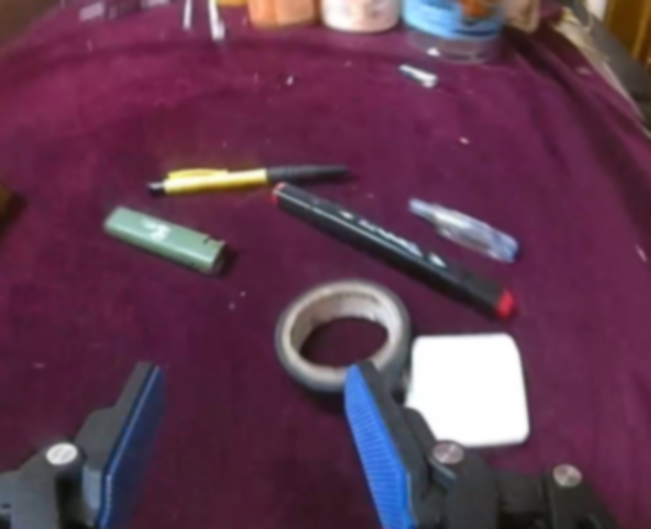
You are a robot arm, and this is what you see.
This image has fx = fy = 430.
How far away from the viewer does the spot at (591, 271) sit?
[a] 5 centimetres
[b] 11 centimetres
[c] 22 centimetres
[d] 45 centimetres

c

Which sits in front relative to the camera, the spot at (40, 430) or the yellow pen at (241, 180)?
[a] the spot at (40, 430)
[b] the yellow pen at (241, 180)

a

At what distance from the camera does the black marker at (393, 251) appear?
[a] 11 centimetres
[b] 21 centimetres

b

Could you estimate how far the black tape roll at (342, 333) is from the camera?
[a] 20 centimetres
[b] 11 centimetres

a

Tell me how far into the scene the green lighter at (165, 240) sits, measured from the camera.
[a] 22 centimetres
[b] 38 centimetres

a

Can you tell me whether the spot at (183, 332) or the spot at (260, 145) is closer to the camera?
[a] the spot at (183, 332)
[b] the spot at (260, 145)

a

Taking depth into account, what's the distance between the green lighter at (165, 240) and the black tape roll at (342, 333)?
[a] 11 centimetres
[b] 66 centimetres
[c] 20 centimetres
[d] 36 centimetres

a

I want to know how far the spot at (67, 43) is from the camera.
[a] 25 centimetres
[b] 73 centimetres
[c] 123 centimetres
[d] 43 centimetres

d

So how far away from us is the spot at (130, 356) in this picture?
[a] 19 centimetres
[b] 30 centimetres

a

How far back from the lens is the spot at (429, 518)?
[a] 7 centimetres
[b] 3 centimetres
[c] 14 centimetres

a

